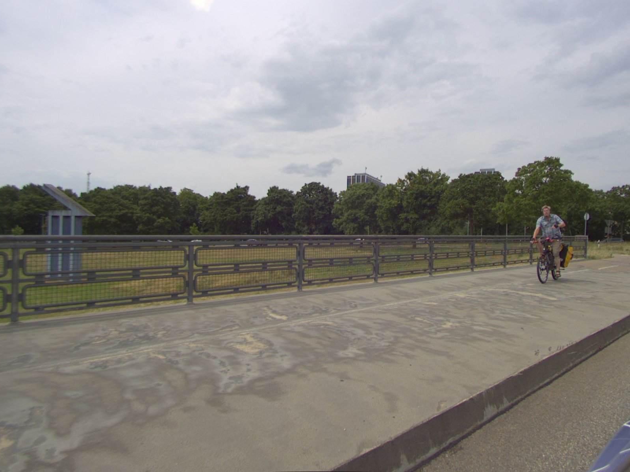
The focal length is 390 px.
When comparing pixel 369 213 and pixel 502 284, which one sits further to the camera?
pixel 369 213

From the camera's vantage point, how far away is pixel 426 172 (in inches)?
2477

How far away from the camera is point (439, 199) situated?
2375 inches

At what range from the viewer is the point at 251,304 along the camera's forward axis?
32128 millimetres

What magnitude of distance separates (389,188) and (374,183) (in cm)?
953

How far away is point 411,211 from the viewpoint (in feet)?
204

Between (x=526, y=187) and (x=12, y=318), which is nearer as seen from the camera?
(x=12, y=318)

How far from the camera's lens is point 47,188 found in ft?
202

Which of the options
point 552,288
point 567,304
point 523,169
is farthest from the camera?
point 523,169

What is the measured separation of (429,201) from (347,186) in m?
21.2

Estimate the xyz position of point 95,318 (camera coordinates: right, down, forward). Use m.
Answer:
(-19.58, 7.08, 35.40)

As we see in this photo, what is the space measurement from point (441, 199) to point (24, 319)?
53.6 metres

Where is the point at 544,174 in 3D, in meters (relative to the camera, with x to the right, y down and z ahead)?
(25.53, -6.55, 42.74)

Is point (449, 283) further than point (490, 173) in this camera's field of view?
No

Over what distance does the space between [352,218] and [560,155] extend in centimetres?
3543

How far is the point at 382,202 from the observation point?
65.6 m

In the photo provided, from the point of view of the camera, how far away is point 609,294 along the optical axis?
792 centimetres

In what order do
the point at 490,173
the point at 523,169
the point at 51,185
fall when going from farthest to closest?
the point at 51,185 > the point at 490,173 > the point at 523,169

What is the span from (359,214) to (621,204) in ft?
167

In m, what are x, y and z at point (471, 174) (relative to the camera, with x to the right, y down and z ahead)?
(22.66, -8.60, 55.76)

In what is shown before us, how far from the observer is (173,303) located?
134 feet

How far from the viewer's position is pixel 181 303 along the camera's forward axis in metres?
40.7

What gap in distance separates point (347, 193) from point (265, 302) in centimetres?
4449
